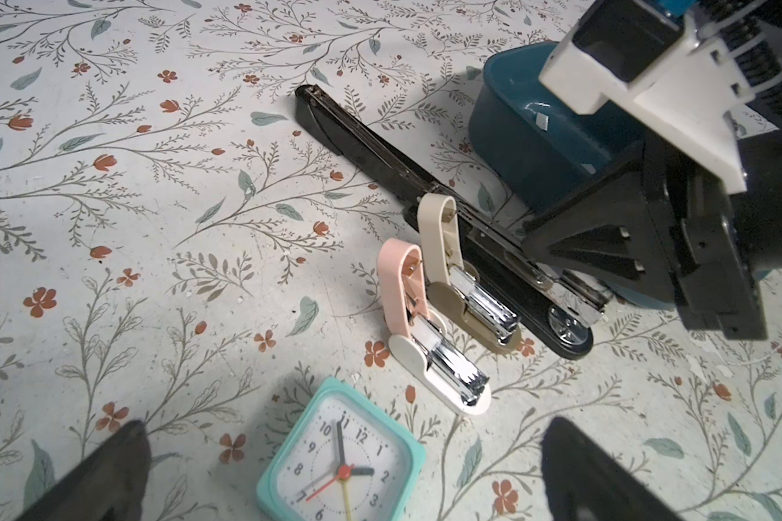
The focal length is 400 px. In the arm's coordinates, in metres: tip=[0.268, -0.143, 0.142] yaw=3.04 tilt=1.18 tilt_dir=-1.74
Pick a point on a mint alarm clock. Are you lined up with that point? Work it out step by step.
Mint alarm clock: at (341, 472)
Going straight down, the gripper lands at: (303, 506)
Offset right in the picture ~ 0.017 m
Offset up in the picture ~ 0.012 m
Picture right, in the arm's axes = (cos(yaw), sin(yaw)) = (cos(3.04), sin(3.04)) = (-0.995, 0.101)
Picture up, in the arm's axes = (-sin(yaw), cos(yaw)) = (-0.101, -0.995)
Move = offset right * picture right + offset up * picture up = 0.017 * (-0.995, 0.101) + 0.012 * (-0.101, -0.995) = (-0.018, -0.010) m
New position = tip + move = (0.268, -0.143) + (-0.018, -0.010) = (0.250, -0.153) m
Distance to move = sqrt((-0.018)**2 + (-0.010)**2) = 0.021 m
Lined up (within 0.02 m)? 0.021 >= 0.02, so no
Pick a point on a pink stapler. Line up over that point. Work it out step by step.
Pink stapler: at (403, 289)
Going straight down, the gripper lands at: (303, 506)
Offset right in the picture ~ 0.046 m
Offset up in the picture ~ 0.085 m
Picture right, in the arm's axes = (cos(yaw), sin(yaw)) = (cos(3.04), sin(3.04)) = (-0.995, 0.101)
Picture up, in the arm's axes = (-sin(yaw), cos(yaw)) = (-0.101, -0.995)
Move = offset right * picture right + offset up * picture up = 0.046 * (-0.995, 0.101) + 0.085 * (-0.101, -0.995) = (-0.054, -0.080) m
New position = tip + move = (0.268, -0.143) + (-0.054, -0.080) = (0.214, -0.223) m
Distance to move = sqrt((-0.054)**2 + (-0.080)**2) = 0.097 m
Lined up already (within 0.02 m)? 0.097 >= 0.02, so no
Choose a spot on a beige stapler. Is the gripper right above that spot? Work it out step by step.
Beige stapler: at (443, 239)
Going straight down, the gripper lands at: (303, 506)
Offset right in the picture ~ 0.080 m
Offset up in the picture ~ 0.130 m
Picture right, in the arm's axes = (cos(yaw), sin(yaw)) = (cos(3.04), sin(3.04)) = (-0.995, 0.101)
Picture up, in the arm's axes = (-sin(yaw), cos(yaw)) = (-0.101, -0.995)
Move = offset right * picture right + offset up * picture up = 0.080 * (-0.995, 0.101) + 0.130 * (-0.101, -0.995) = (-0.093, -0.121) m
New position = tip + move = (0.268, -0.143) + (-0.093, -0.121) = (0.175, -0.264) m
Distance to move = sqrt((-0.093)**2 + (-0.121)**2) = 0.153 m
Lined up (within 0.02 m)? 0.153 >= 0.02, so no
